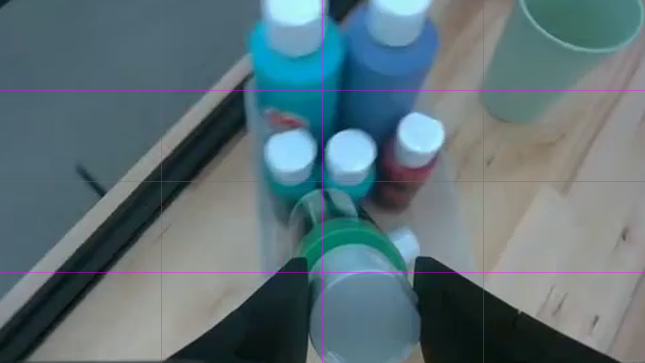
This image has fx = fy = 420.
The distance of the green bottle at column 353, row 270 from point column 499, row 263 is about 10.3 inches.
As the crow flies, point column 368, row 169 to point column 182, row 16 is 57.6 inches.
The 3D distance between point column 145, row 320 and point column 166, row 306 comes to 0.7 inches.
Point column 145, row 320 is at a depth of 11.5 inches.
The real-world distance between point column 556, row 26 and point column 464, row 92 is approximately 3.3 inches.
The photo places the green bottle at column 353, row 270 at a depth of 3.7 inches.
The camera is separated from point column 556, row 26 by 12.8 inches.
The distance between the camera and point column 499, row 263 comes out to 12.5 inches.
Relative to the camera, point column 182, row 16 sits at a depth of 58.7 inches.
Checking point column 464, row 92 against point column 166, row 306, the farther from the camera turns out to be point column 464, row 92.
